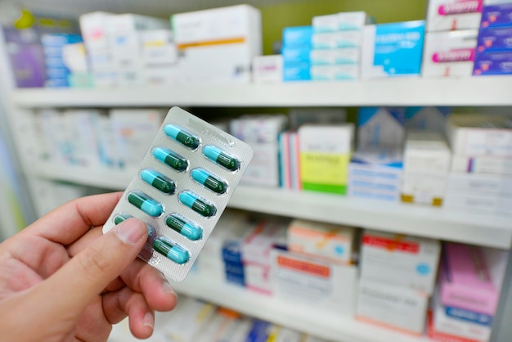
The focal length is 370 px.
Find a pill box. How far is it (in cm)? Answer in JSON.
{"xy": [181, 189], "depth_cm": 21.5}
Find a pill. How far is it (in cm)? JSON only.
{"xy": [197, 204], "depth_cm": 20.9}
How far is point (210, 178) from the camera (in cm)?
20.8
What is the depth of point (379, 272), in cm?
31.1
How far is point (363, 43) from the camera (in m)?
0.27
